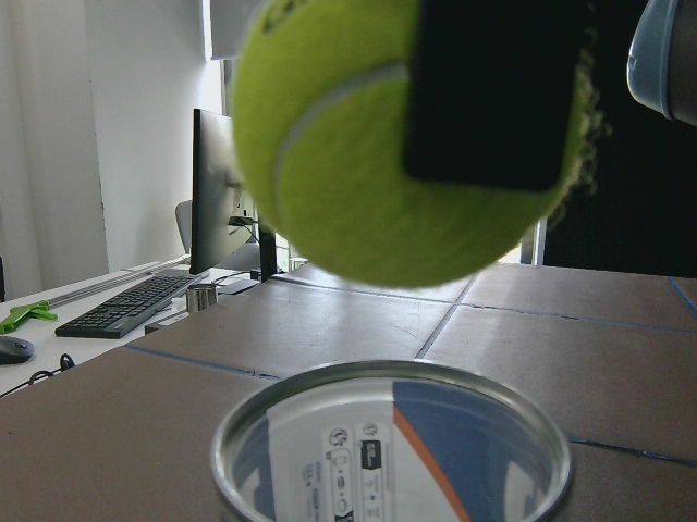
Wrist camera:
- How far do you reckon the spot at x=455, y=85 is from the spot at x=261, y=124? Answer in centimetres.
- Approx. 4.5 cm
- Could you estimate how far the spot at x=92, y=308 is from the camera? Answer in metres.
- Approx. 1.218 m
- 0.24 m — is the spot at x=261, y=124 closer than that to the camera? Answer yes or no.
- Yes
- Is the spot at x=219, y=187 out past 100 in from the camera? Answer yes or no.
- No
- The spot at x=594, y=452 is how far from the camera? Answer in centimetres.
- Approx. 47.3 cm
